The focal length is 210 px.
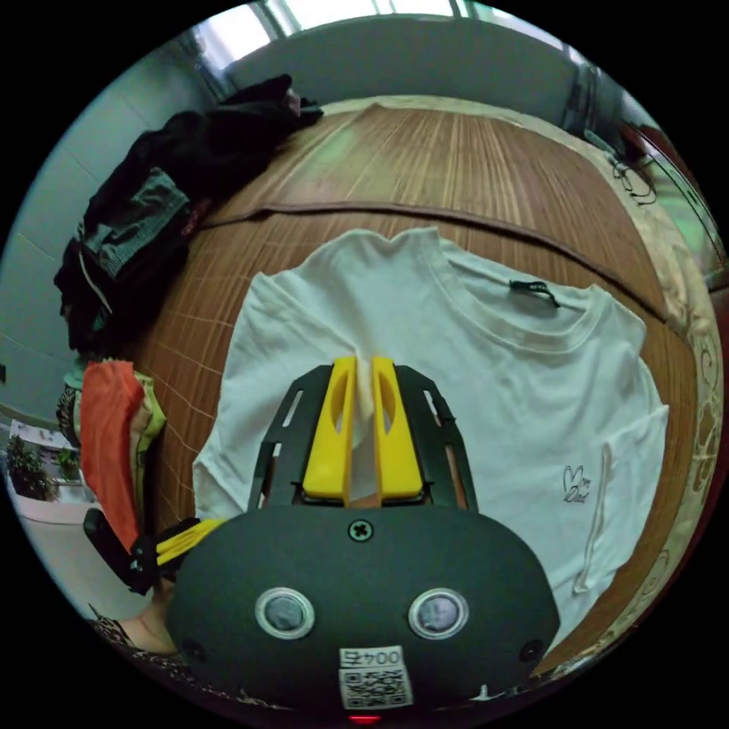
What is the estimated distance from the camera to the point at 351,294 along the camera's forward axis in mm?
196

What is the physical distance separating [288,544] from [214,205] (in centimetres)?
62.2

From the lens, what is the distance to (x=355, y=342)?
7.56 inches

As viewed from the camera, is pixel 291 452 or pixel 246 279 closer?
pixel 291 452

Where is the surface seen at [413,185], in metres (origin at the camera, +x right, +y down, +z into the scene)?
(0.066, -0.258, 0.225)

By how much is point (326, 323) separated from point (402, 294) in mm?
80

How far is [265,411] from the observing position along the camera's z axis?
0.188 m

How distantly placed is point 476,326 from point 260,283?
0.804 feet

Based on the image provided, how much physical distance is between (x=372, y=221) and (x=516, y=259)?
0.579ft

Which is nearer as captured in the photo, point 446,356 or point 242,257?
point 446,356

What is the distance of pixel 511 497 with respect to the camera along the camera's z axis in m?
0.141

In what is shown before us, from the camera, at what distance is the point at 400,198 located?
222 millimetres

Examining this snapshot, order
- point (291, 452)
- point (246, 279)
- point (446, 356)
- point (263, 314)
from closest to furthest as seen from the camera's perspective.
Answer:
point (291, 452) < point (446, 356) < point (263, 314) < point (246, 279)

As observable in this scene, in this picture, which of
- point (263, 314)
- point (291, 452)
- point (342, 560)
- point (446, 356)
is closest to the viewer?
point (342, 560)

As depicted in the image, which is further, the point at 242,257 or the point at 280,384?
the point at 242,257

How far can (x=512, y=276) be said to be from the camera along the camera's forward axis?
177 millimetres

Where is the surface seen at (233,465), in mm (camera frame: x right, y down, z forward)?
(-142, 100, 187)

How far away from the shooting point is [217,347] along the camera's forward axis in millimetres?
236

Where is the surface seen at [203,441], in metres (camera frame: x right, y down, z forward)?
(-0.207, 0.090, 0.214)

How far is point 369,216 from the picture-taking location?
8.92 inches

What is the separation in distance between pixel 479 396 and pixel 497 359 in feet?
0.125

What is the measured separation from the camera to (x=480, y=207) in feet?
0.655

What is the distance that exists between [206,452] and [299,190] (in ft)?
1.329
